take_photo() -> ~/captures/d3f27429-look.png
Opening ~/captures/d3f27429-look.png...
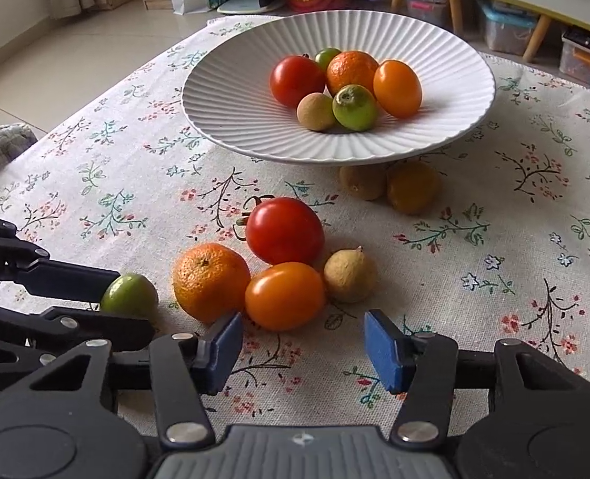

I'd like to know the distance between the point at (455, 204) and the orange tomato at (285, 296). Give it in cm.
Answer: around 11.3 centimetres
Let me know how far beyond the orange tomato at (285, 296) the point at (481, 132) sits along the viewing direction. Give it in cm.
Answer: around 8.0 centimetres
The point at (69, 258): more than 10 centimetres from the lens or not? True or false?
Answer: true
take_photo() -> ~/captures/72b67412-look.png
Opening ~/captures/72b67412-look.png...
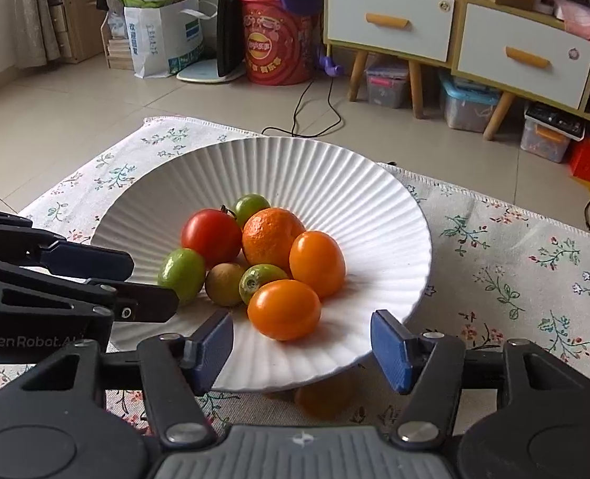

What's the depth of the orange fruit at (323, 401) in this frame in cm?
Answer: around 17.7 centimetres
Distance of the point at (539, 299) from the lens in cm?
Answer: around 23.3 centimetres
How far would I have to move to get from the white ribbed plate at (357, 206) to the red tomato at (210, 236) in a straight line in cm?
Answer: around 10.0 centimetres
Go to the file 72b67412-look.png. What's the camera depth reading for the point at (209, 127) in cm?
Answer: around 40.5 centimetres
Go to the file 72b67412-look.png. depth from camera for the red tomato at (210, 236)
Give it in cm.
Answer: around 23.3 centimetres
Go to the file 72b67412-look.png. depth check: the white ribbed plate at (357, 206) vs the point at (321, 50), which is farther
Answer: the point at (321, 50)
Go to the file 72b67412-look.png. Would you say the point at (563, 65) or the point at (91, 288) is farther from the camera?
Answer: the point at (563, 65)
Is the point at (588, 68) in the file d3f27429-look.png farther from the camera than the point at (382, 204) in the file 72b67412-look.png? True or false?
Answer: true
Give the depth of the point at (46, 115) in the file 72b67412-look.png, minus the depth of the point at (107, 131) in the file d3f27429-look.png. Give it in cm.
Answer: 94.8 centimetres
